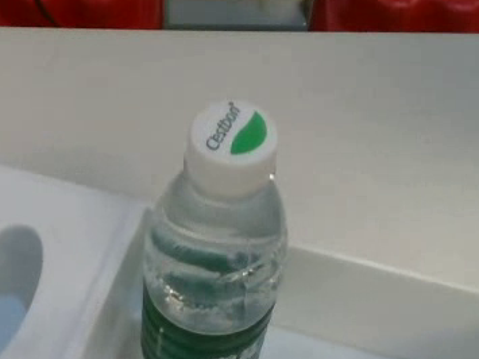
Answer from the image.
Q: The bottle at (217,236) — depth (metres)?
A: ~0.308 metres
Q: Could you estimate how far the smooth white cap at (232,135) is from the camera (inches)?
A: ~11.1 inches
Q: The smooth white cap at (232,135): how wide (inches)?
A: ~1.2 inches
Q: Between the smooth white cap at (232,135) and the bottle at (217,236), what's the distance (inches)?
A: ~1.7 inches
